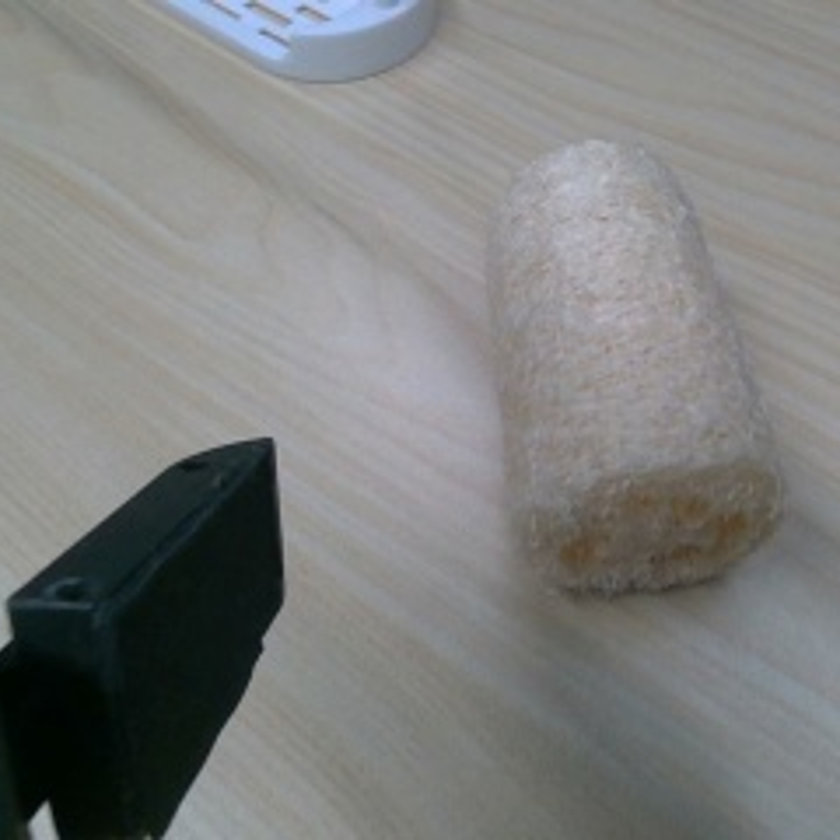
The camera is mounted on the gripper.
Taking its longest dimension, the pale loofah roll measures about 9cm.
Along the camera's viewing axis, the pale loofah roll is 12cm out.
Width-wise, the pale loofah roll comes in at 4cm.
